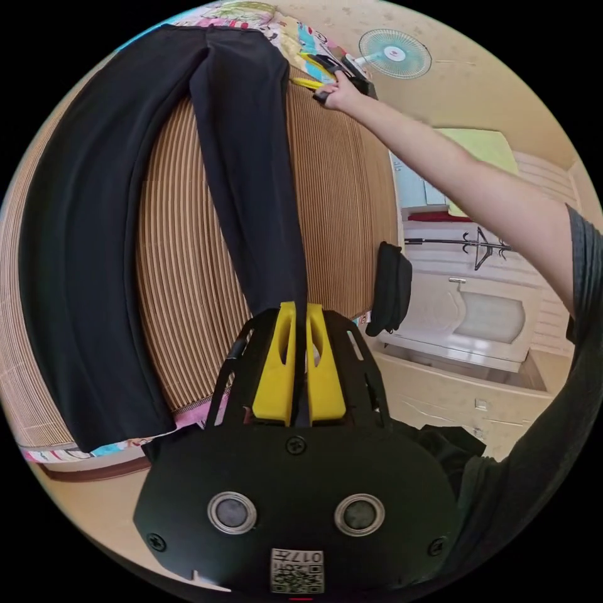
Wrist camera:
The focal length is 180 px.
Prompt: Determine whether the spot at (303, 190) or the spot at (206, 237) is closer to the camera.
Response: The spot at (206, 237)

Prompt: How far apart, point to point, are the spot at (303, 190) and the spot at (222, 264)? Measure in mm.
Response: Approx. 200 millimeters

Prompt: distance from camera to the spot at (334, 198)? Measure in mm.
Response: Approx. 330 millimeters

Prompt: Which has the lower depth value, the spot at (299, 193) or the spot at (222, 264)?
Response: The spot at (222, 264)

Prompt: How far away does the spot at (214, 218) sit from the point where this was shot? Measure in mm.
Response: Approx. 187 millimeters

